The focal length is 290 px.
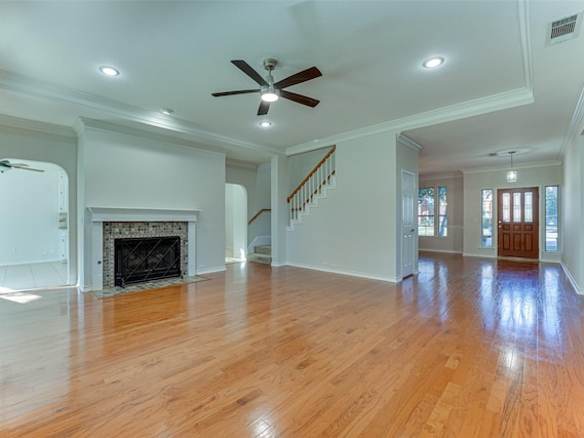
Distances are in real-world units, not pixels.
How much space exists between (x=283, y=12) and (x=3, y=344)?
4087mm

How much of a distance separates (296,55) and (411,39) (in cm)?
116

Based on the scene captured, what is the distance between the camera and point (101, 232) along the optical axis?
16.0 feet

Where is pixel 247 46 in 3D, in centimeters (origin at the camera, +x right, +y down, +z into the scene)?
(-46, -179, 301)

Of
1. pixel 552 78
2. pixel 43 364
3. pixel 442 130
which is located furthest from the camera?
pixel 442 130

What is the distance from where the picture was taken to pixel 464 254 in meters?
9.74

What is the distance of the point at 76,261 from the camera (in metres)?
5.26

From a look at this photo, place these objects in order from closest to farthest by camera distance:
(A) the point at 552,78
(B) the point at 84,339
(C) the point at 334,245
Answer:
(B) the point at 84,339
(A) the point at 552,78
(C) the point at 334,245

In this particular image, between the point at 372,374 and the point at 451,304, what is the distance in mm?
2540

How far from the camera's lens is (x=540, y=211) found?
8.66 metres

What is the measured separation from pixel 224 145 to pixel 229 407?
5.36 meters

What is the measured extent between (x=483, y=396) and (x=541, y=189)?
8996 mm

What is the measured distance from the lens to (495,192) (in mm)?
9361

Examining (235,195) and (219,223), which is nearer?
(219,223)

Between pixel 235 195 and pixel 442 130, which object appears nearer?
pixel 442 130

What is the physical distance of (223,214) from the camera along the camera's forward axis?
22.1 ft

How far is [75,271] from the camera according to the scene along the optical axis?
17.2 ft

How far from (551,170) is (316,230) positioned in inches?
278

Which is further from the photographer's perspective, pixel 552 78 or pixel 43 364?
pixel 552 78

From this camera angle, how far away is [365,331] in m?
3.21

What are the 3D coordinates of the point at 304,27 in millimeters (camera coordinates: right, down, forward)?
(109, -1794, 2740)

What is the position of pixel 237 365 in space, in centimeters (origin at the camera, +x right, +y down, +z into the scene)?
(-46, 123, 244)

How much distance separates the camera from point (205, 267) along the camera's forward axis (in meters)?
6.45
